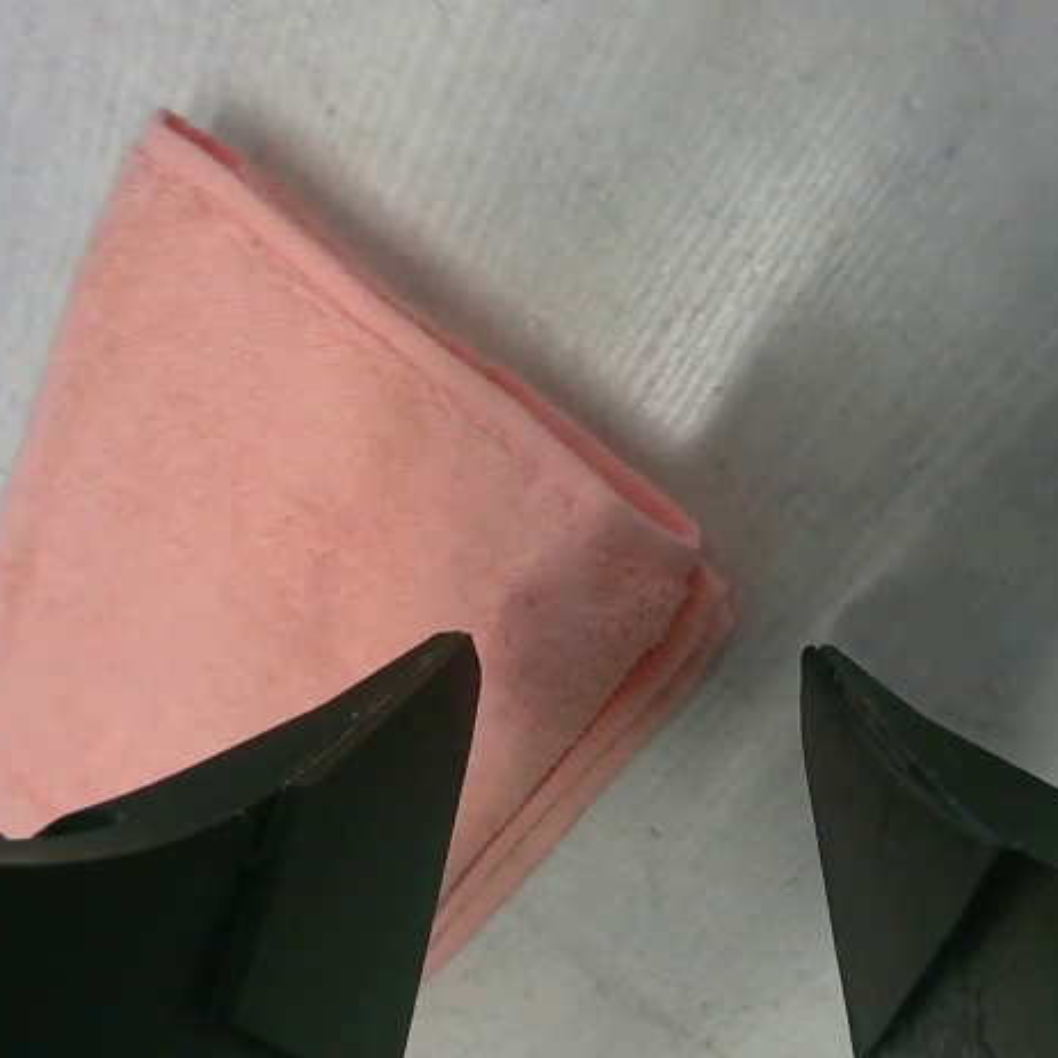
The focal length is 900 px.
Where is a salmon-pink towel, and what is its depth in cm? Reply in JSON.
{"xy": [270, 490], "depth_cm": 17.0}
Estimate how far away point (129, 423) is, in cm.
17.3
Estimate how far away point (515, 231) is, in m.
0.152
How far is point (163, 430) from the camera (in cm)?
17.1
